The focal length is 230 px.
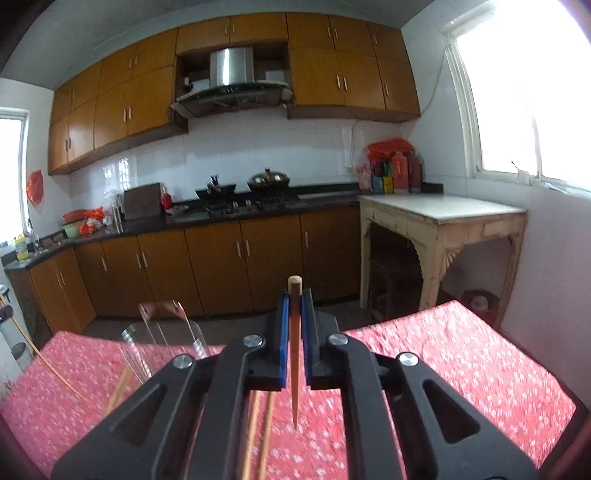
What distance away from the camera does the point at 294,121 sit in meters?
1.763

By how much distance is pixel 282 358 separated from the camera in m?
0.073

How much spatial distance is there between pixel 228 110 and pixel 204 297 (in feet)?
4.848

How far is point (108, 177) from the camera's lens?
63.53 inches

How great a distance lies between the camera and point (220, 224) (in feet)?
4.423

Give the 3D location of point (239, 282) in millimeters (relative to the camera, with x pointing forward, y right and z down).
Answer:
(1470, -370, 276)

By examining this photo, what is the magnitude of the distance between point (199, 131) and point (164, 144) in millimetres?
350

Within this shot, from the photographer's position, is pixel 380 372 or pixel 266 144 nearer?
pixel 380 372

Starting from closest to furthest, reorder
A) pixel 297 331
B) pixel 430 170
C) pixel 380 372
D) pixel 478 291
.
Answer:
pixel 380 372 < pixel 297 331 < pixel 478 291 < pixel 430 170

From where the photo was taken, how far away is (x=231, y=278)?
57.24 inches

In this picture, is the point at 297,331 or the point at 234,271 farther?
the point at 234,271

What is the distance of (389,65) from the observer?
4.479ft

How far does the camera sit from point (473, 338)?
1.141 ft

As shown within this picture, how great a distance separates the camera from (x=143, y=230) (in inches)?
50.33

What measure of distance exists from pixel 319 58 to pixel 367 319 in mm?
1924

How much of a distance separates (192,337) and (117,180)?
2.180m

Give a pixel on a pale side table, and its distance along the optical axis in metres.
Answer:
(439, 229), 0.669 metres

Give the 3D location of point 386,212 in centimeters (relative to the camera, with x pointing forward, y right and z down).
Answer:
(104.1, 45.1, -13.7)
